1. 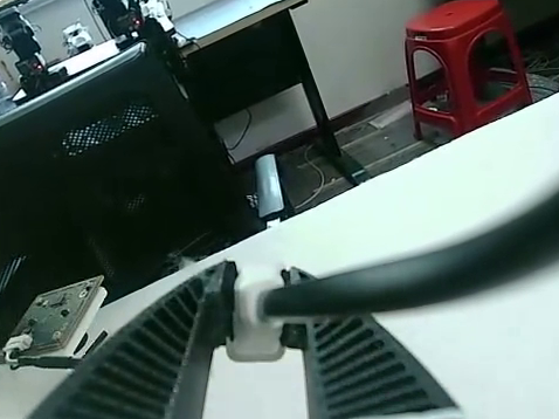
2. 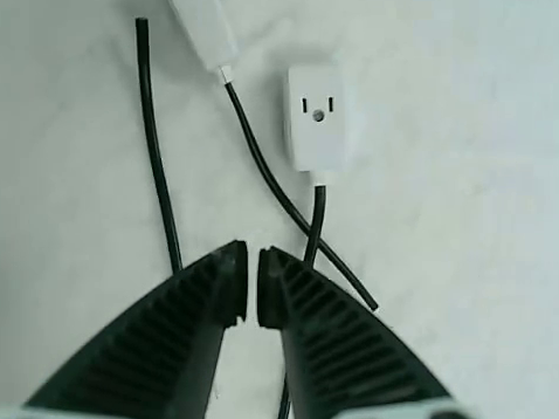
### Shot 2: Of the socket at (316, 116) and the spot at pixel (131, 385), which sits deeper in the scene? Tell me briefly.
Probably the socket at (316, 116).

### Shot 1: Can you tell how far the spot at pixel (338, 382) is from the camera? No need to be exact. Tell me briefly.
Depth: 89 millimeters.

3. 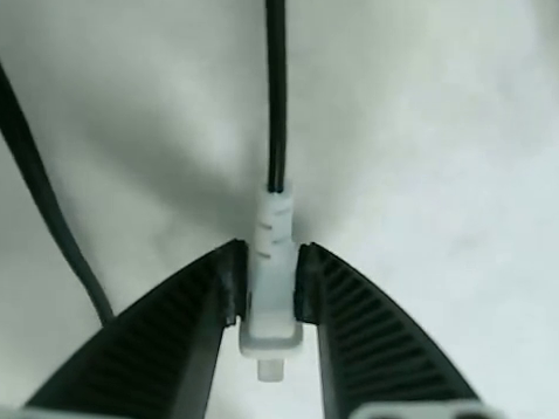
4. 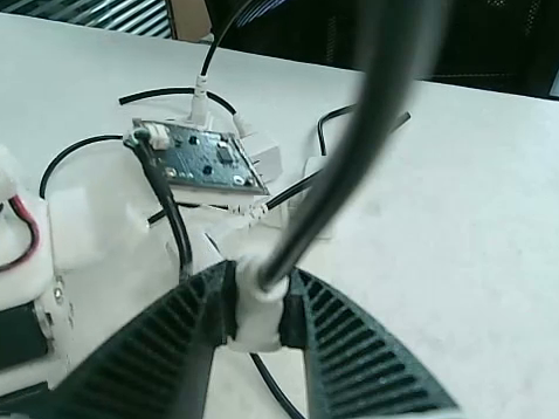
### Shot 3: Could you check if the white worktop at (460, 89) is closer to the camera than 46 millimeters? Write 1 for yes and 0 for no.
0

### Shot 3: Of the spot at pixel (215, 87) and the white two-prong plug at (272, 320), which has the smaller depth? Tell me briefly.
The spot at pixel (215, 87) is closer to the camera.

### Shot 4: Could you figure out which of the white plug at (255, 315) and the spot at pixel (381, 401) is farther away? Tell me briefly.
That would be the white plug at (255, 315).

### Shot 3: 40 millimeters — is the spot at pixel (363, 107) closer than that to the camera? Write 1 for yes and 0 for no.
0

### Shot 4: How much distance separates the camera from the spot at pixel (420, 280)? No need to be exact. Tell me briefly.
292 millimeters.

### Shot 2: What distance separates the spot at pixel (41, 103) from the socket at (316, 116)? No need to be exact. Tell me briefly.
It's about 131 millimeters.

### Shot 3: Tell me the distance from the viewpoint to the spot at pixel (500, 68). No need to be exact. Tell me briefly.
Close to 92 millimeters.

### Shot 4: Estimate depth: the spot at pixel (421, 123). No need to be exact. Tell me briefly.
Depth: 404 millimeters.

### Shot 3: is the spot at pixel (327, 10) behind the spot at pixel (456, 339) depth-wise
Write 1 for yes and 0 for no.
0

